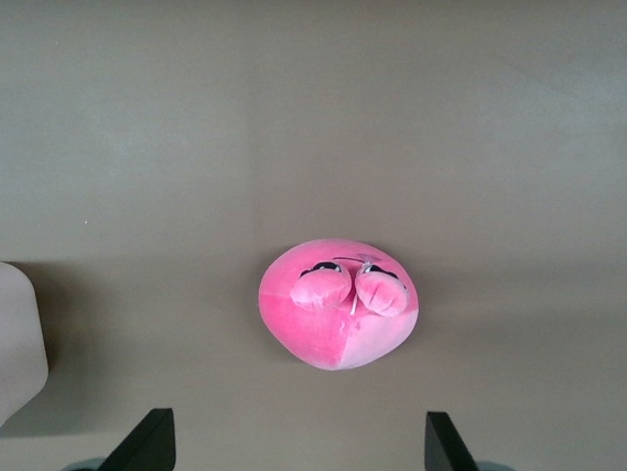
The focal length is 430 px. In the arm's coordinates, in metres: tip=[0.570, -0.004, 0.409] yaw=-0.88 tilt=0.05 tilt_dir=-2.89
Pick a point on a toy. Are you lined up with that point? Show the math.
Toy: pixel (338, 303)
Going straight down, the gripper lands at: (323, 294)
Offset right in the image ≈ 0.014 m
Offset up in the image ≈ -0.018 m
Image right, in the arm's axes = (cos(yaw), sin(yaw)) = (cos(-0.88), sin(-0.88)) = (0.637, -0.771)
Image up, in the arm's axes = (-sin(yaw), cos(yaw)) = (0.771, 0.637)
Move = offset right × image right + offset up × image up = 0.014 × (0.637, -0.771) + (-0.018) × (0.771, 0.637) = (-0.005, -0.022) m
New position = tip + move = (0.570, -0.004) + (-0.005, -0.022) = (0.565, -0.026) m
Length of the move = √((-0.005)² + (-0.022)²) = 0.023 m
Lined up (within 0.02 m)? 0.023 ≥ 0.02, so no
